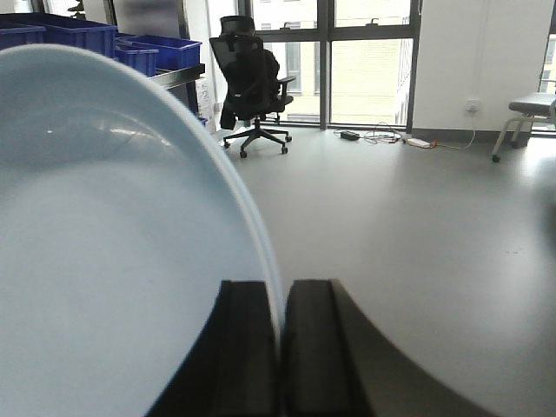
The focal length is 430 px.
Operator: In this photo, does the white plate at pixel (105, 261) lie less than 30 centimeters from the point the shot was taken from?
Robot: yep
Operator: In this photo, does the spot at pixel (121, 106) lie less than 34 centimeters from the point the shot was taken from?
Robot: yep
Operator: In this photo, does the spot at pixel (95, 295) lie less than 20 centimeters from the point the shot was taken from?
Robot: yep
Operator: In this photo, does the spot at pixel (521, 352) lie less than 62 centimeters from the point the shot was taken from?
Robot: nope
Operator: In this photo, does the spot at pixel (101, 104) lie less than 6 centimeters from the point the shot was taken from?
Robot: nope
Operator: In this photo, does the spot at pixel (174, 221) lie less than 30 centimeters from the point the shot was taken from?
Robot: yep
